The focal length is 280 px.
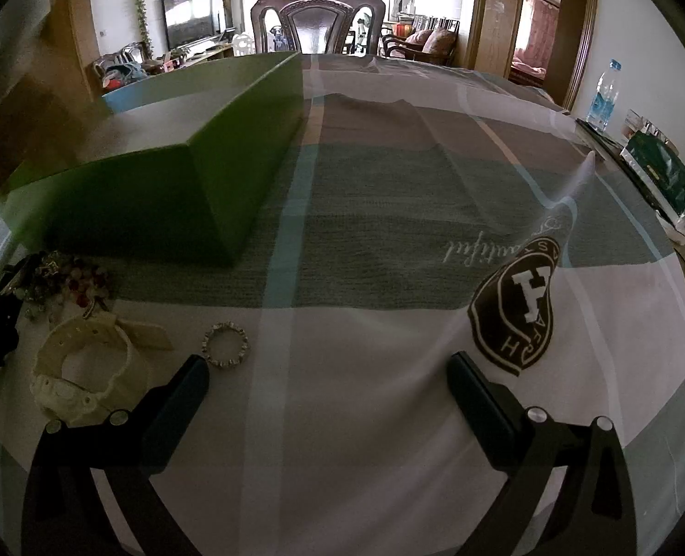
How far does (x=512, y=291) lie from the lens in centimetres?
11.9

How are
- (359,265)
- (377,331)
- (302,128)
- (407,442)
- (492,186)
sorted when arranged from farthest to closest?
1. (302,128)
2. (492,186)
3. (359,265)
4. (377,331)
5. (407,442)

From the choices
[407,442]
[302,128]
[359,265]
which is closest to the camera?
[407,442]

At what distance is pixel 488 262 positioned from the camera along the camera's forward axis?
0.500 ft

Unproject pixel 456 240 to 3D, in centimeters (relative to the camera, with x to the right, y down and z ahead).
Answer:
(6.9, -2.2, 16.1)

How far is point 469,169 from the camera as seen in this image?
0.212 meters

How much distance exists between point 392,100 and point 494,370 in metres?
0.317

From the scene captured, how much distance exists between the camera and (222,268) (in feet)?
0.471

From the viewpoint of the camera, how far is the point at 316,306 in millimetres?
133

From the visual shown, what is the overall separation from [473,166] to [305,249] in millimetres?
170

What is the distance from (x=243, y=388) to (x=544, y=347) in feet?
0.493

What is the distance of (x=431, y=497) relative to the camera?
83 mm

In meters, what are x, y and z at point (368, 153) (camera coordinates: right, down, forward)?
(0.022, -0.101, 0.214)

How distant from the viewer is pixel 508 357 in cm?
11.4

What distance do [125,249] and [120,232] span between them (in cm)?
1.6

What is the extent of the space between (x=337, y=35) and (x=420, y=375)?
0.995m

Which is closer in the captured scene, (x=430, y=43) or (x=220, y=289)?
(x=220, y=289)

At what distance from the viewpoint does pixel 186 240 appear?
0.427ft

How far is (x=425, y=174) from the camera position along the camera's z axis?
202 mm

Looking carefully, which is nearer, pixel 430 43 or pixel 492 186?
pixel 492 186

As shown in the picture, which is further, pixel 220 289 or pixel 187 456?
pixel 220 289

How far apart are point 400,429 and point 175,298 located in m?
0.126

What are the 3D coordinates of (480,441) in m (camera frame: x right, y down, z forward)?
(0.048, 0.056, 0.078)
